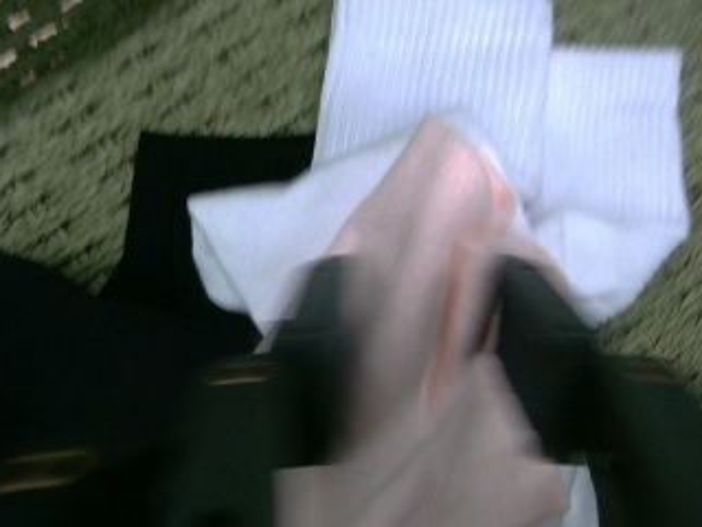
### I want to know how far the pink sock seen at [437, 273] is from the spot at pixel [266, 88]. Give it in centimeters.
9.6 centimeters

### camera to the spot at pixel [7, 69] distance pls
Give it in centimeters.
15.1 centimeters

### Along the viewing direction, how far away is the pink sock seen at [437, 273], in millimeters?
95 millimeters

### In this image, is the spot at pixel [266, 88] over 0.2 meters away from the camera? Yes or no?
no

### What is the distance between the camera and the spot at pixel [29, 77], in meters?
0.154 meters

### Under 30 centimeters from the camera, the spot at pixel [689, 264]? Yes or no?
yes

